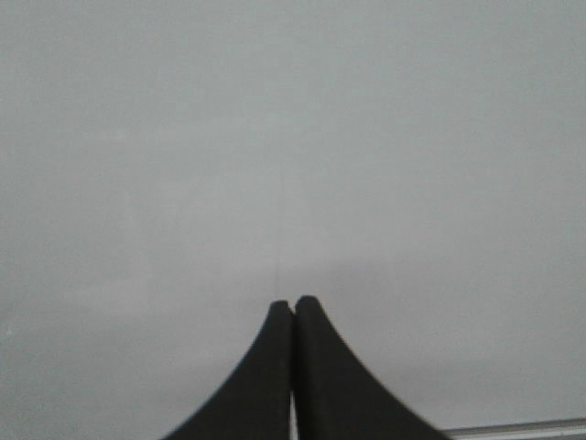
the rail @ <523, 427> range from camera (centimeters):
29.8
the board @ <275, 137> observed depth (centimeters):
24.1
dist the board @ <275, 137> to the rail @ <523, 427> (centimeters):
25.0
the spot at pixel <414, 89> distance from lens (centimeters):
23.2
range to the spot at pixel <429, 352> (centimeters):
27.7
range to the spot at pixel <315, 50> (centimeters):
22.6
the spot at pixel <117, 183> camera depth (centimeters):
25.2
